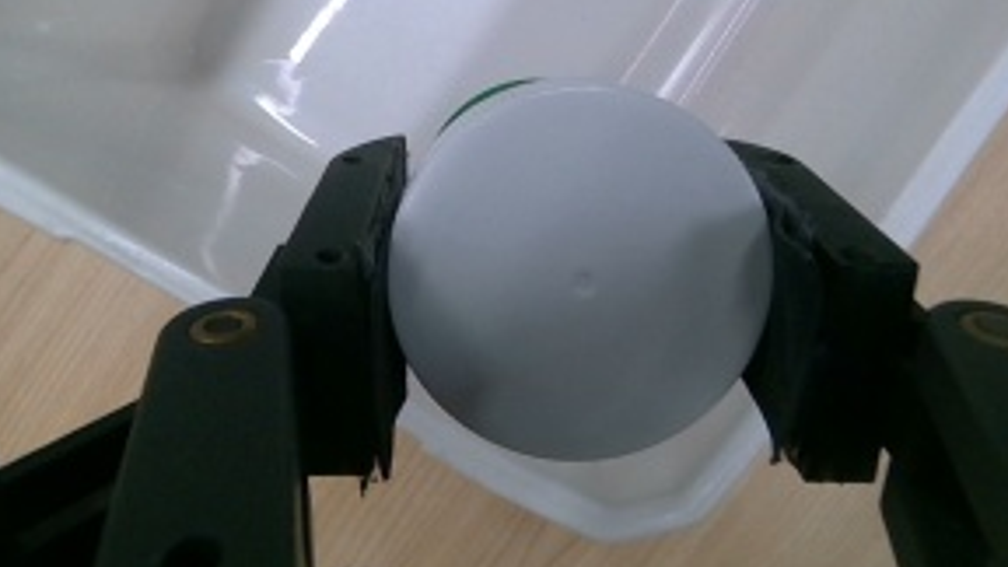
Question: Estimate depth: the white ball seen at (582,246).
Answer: around 8.8 centimeters

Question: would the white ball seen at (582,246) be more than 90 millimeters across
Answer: no

